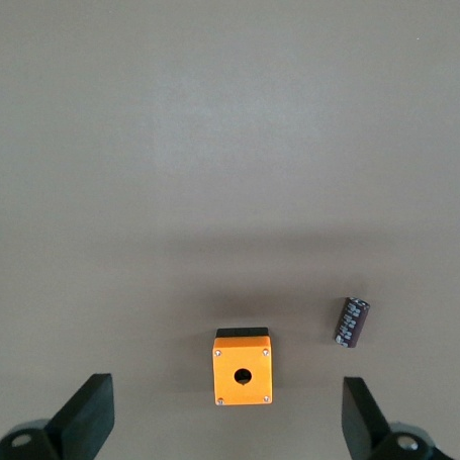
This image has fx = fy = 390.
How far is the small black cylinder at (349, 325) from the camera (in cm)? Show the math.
Real size: about 6.8 cm
Edges: (343, 346), (359, 298)
Size in pixels = sqrt((359 - 343)^2 + (346 - 298)^2) = 51 px
Depth = focal length * real size / size in pixels = 390 * 6.8 / 51 = 52.0 cm
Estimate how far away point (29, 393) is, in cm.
54.9
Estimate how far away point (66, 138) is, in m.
0.485
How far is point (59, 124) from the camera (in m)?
0.482
